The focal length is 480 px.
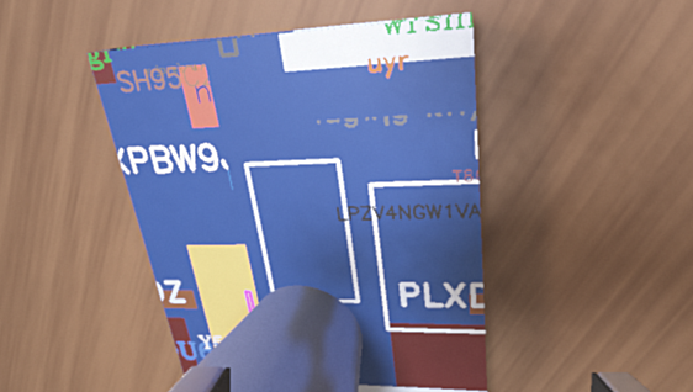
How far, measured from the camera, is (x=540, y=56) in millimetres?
184

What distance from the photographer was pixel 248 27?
208mm

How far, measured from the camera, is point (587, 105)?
18.8 centimetres

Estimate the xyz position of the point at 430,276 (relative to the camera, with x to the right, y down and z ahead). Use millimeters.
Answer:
(39, 36, 216)

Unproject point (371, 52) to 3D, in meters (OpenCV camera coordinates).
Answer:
(0.010, -0.056, 0.181)

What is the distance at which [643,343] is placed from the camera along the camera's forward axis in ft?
0.742

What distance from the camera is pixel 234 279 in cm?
24.3

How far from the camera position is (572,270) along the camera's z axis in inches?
8.64

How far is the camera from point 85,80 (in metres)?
0.239

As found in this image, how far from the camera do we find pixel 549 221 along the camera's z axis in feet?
0.696
